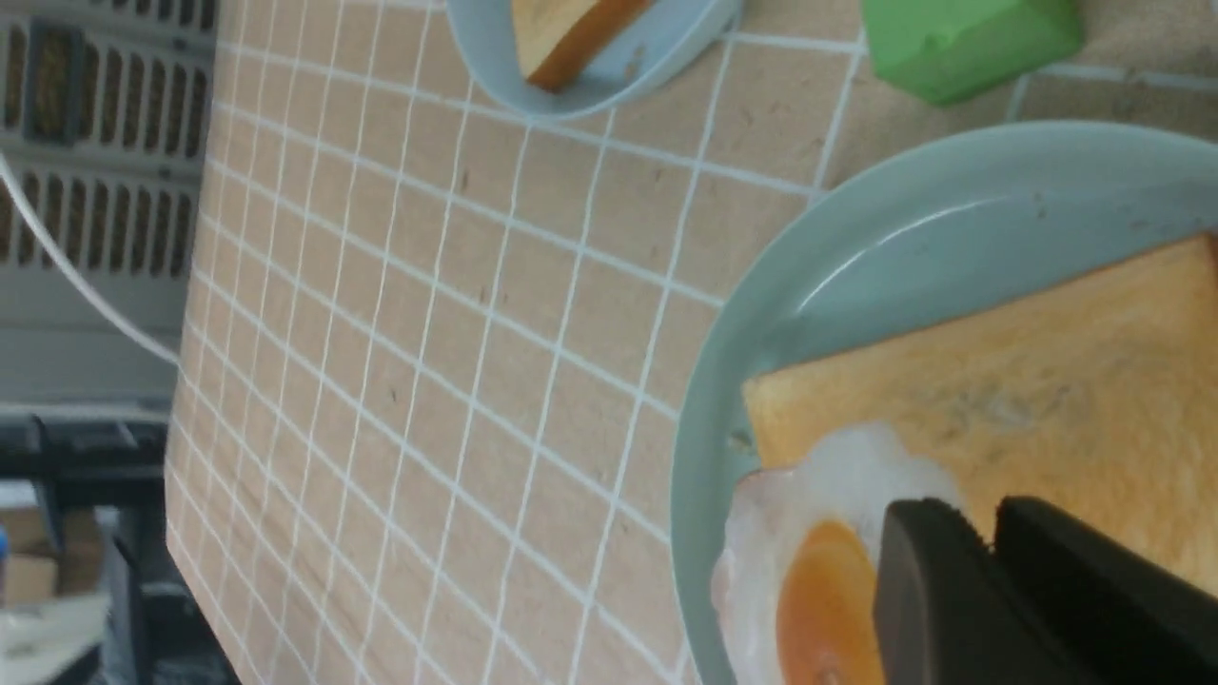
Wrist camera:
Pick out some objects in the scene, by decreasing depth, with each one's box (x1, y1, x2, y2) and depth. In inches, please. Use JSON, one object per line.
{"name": "light blue bowl", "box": [448, 0, 741, 119], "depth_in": 11.2}
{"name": "light blue plate", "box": [671, 122, 1218, 685], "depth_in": 8.5}
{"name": "toast slice", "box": [743, 235, 1218, 595], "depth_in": 6.8}
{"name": "fried egg", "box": [711, 423, 963, 685], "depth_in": 6.2}

